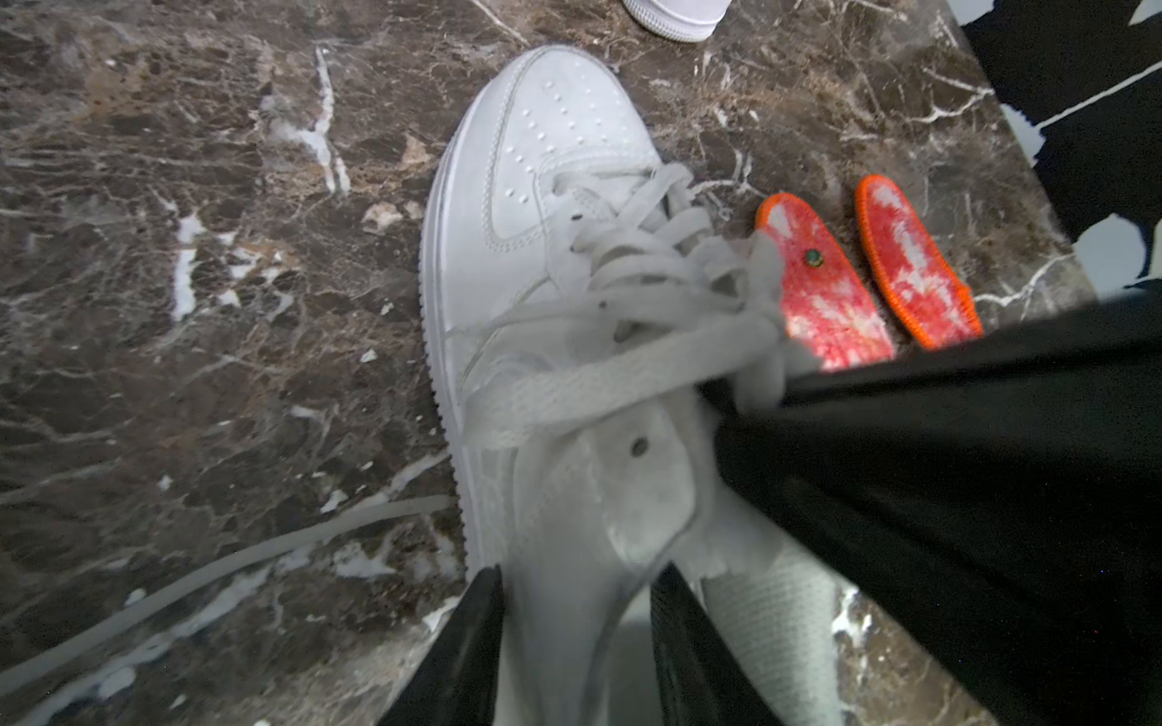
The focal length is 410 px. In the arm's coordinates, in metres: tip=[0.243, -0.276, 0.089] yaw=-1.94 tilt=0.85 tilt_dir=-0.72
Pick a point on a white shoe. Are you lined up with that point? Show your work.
White shoe: at (535, 189)
Where the gripper would land, going straight down: (571, 582)
Gap right in the picture ≈ -0.005 m
Gap up in the picture ≈ 0.114 m
Picture right, in the arm's axes = (cos(yaw), sin(yaw)) = (cos(-1.94), sin(-1.94)) = (-0.361, -0.933)
Picture up, in the arm's axes = (-sin(yaw), cos(yaw)) = (0.933, -0.361)
Move = gap right × picture right + gap up × picture up = -0.005 × (-0.361, -0.933) + 0.114 × (0.933, -0.361) = (0.108, -0.036) m
Goal = tip + move = (0.243, -0.276) + (0.108, -0.036) = (0.351, -0.312) m
Length of the move = √(0.108² + (-0.036)²) = 0.114 m
Lined up (within 0.02 m)? 0.114 ≥ 0.02, so no
